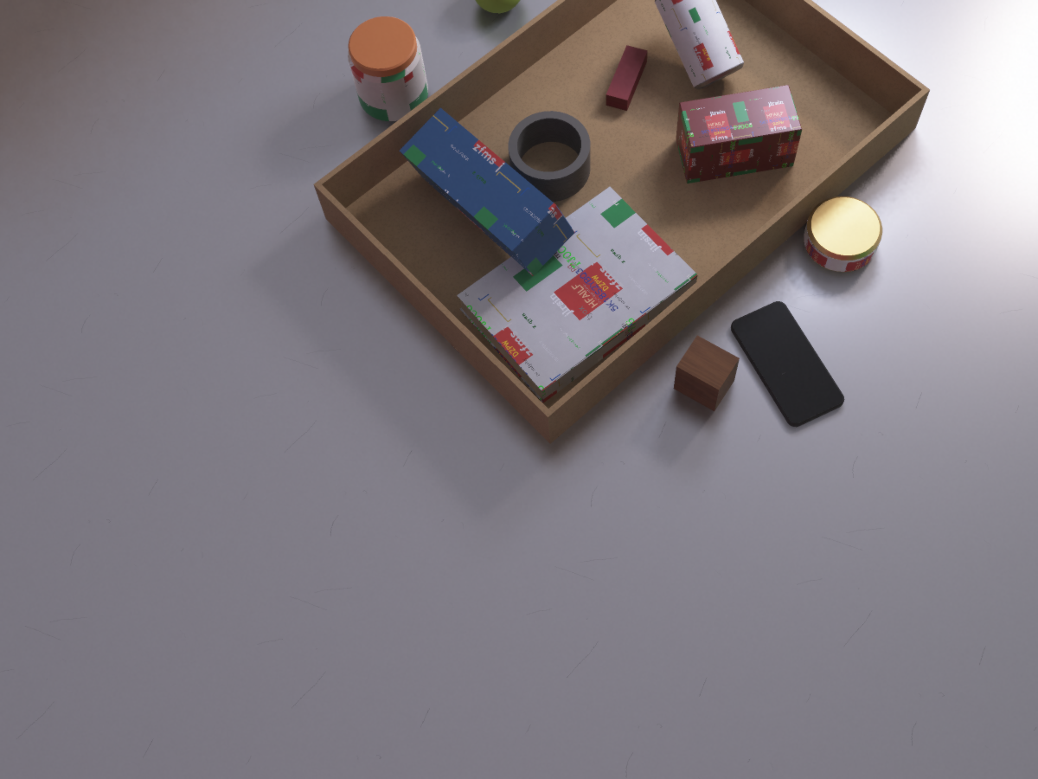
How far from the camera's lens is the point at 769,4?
63.80 inches

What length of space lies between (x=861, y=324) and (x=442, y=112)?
0.54 metres

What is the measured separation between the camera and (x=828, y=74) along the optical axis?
1601 millimetres

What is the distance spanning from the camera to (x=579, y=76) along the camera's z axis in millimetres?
1621

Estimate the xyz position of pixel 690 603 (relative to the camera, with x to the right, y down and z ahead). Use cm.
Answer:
(17.8, 22.2, 134.1)

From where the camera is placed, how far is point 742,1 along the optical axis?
1.66 metres

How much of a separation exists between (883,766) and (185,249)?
0.97m

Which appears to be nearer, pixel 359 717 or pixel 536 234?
pixel 359 717

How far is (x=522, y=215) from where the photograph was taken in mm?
1419

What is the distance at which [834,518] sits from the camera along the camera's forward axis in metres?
1.37

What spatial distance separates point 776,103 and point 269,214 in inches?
24.22

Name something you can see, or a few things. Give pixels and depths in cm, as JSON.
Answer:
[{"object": "block", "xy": [626, 78], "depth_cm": 158.9}, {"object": "book", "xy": [578, 296], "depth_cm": 145.5}]

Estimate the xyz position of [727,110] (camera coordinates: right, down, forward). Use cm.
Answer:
(24.1, -32.3, 149.7)

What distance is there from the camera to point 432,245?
60.29 inches

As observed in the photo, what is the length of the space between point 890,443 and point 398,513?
0.54 m

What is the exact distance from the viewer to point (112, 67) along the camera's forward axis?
1.67 meters

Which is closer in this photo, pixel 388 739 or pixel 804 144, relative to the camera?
pixel 388 739
